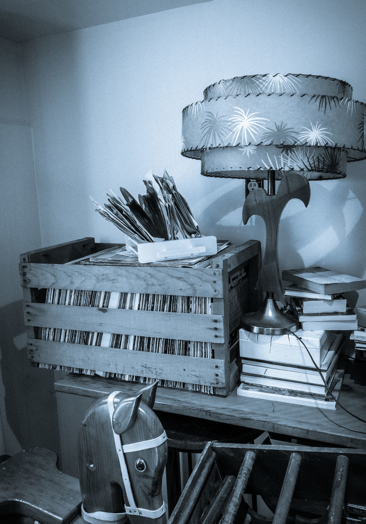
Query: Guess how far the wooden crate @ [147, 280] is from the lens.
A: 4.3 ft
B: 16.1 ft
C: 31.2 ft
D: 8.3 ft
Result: A
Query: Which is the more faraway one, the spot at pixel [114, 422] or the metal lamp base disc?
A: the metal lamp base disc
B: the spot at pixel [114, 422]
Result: A
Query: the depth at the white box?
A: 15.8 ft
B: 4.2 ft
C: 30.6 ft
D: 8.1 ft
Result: B
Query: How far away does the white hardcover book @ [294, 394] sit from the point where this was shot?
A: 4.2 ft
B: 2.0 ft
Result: A
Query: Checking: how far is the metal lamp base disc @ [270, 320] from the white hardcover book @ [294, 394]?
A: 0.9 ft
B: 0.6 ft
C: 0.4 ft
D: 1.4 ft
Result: B
